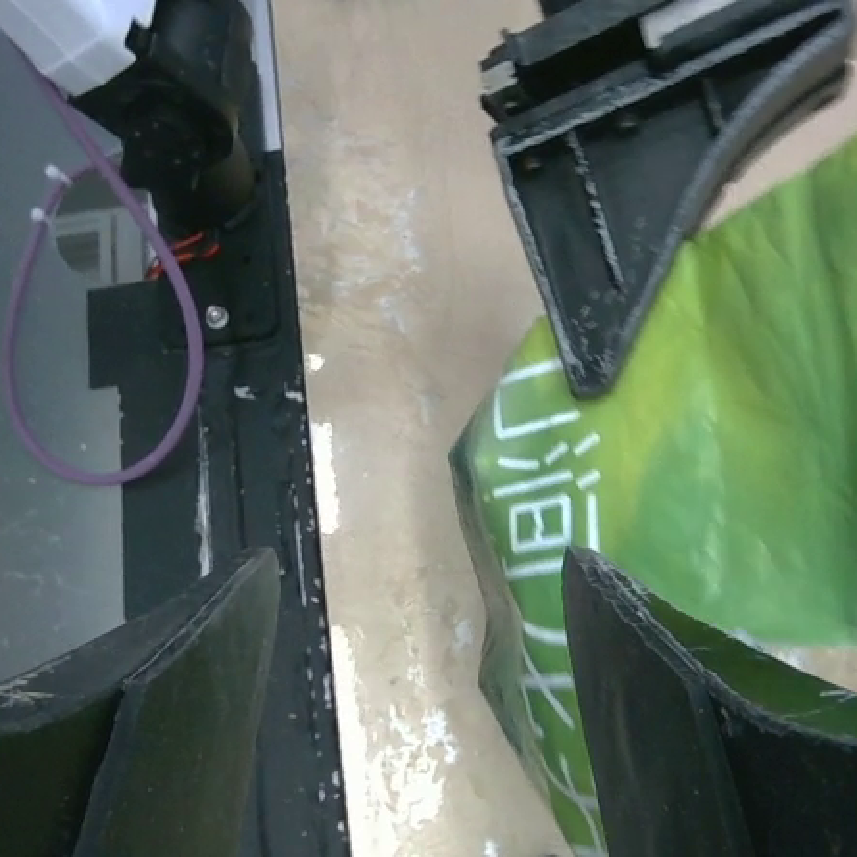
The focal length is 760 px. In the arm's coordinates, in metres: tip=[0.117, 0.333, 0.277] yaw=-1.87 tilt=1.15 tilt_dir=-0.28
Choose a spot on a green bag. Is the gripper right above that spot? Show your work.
Green bag: pixel (786, 465)
Spot straight below the gripper: (446, 640)
Offset right in the image ≈ 0.096 m
Offset up in the image ≈ 0.033 m
Image right, in the arm's axes = (cos(yaw), sin(yaw)) = (cos(-1.87), sin(-1.87)) = (-0.295, -0.956)
Image up, in the arm's axes = (-sin(yaw), cos(yaw)) = (0.956, -0.295)
Move = offset right * image right + offset up * image up = 0.096 * (-0.295, -0.956) + 0.033 * (0.956, -0.295) = (0.003, -0.102) m
New position = tip + move = (0.117, 0.333) + (0.003, -0.102) = (0.120, 0.231) m
Distance to move = sqrt(0.003^2 + (-0.102)^2) = 0.102 m
Lined up (within 0.02 m)? 0.102 >= 0.02, so no
